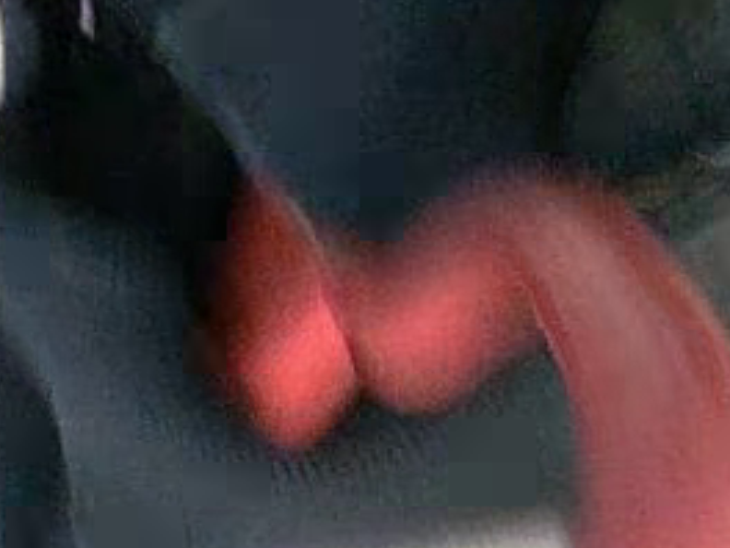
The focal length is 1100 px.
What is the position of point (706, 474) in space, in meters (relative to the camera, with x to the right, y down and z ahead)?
(0.017, 0.010, 0.059)

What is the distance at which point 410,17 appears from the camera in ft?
0.317

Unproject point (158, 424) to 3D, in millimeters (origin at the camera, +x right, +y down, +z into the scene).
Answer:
(-20, 14, 104)

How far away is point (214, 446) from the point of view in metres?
0.103

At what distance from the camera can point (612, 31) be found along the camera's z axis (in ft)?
0.290

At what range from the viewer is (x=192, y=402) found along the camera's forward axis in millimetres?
104

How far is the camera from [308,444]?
9.9 centimetres

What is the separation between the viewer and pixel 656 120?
86mm

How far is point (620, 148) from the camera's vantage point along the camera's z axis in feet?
0.292

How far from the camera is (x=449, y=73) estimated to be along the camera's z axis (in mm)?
94

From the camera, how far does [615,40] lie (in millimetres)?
88

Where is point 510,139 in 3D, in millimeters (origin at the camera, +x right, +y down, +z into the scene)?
(11, -11, 92)
